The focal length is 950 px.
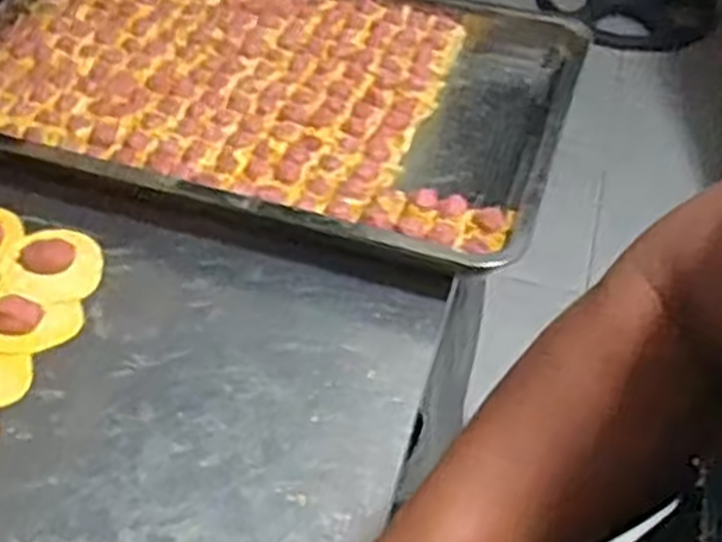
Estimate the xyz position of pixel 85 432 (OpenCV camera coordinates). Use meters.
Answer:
(-0.190, 0.111, 0.644)

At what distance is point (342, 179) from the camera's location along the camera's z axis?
79.6 centimetres

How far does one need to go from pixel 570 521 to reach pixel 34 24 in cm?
75.7

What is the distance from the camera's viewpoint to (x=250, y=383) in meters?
0.68

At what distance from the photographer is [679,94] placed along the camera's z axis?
8.340ft

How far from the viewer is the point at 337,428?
65.7 centimetres

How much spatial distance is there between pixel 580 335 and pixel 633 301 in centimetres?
3.1

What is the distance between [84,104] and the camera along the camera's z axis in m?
0.86

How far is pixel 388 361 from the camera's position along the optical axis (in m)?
0.71

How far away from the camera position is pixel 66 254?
75.7 centimetres

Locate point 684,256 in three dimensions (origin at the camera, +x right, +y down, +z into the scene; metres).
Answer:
(0.133, -0.006, 0.398)

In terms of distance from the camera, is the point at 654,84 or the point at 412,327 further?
the point at 654,84

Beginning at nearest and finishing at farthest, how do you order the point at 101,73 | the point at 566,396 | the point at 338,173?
the point at 566,396
the point at 338,173
the point at 101,73

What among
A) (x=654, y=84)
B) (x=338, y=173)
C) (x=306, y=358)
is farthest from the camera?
(x=654, y=84)

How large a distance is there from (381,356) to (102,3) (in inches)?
20.51

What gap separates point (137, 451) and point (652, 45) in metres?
2.19

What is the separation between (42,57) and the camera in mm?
910

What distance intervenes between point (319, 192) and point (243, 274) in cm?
9.3

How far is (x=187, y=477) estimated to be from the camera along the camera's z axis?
2.047 ft

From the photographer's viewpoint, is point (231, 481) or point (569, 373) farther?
point (231, 481)

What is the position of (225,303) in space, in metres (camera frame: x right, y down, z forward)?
(-0.105, 0.025, 0.732)

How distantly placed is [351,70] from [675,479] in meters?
0.57

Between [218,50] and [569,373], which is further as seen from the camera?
[218,50]
